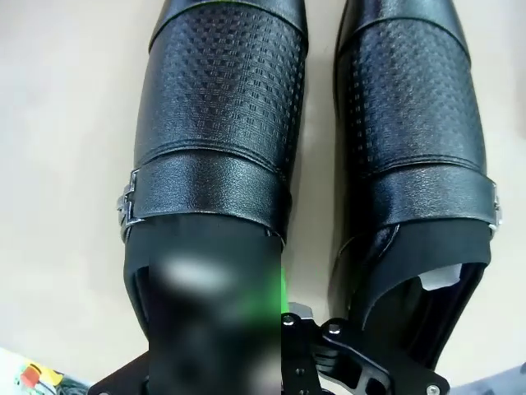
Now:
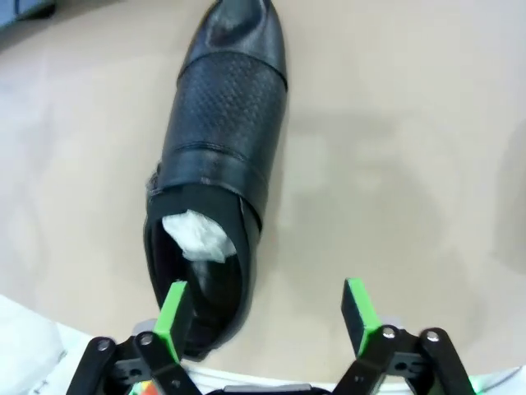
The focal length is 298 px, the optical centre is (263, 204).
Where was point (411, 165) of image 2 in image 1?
[75, 203]
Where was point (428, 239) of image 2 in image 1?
[116, 276]
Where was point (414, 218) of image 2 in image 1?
[94, 255]
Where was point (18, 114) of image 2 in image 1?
out of view
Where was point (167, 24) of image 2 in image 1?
out of view
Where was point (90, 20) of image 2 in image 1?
out of view
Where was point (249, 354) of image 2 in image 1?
[40, 351]
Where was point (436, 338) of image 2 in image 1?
on the gripper
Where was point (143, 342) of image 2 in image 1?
on the gripper
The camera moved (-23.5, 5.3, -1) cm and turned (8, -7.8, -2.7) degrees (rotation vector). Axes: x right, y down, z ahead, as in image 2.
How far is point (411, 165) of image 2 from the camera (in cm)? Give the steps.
Match in image 1: (75, 203)
Lens distortion: too large to triangulate
Estimated depth ≈ 22.1 cm
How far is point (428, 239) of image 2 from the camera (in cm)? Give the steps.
Match in image 1: (116, 276)
Lens distortion: too large to triangulate
Estimated depth ≈ 23.0 cm
